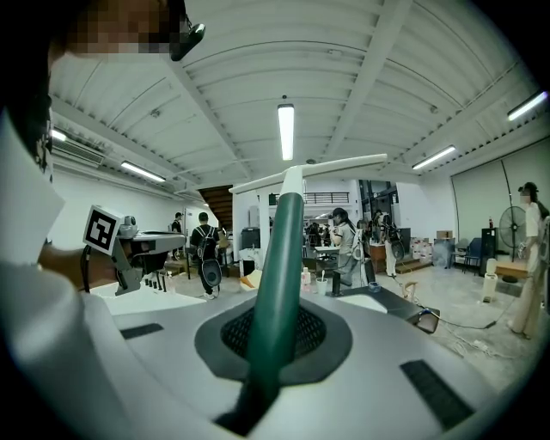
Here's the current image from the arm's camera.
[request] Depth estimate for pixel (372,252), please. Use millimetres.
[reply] Depth: 2969 mm.
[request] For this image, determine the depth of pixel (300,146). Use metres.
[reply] I'd estimate 2.387 m.
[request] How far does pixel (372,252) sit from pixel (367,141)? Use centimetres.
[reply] Approximately 269.5 cm.
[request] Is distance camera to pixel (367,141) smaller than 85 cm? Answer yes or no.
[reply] No.
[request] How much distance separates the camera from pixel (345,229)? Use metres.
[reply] Close to 1.687 m.
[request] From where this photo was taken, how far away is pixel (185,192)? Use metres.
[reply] I'd estimate 4.142 m.
